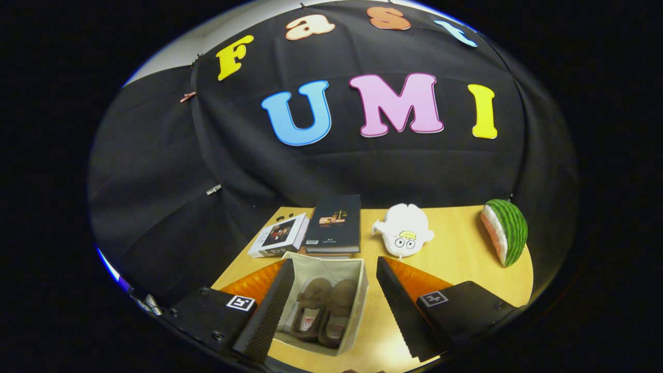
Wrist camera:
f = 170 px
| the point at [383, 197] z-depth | 777mm |
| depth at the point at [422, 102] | 510mm |
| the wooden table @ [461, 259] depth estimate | 381mm |
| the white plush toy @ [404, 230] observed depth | 451mm |
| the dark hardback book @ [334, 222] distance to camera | 529mm |
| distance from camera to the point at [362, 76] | 499mm |
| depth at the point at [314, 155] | 732mm |
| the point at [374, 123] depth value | 605mm |
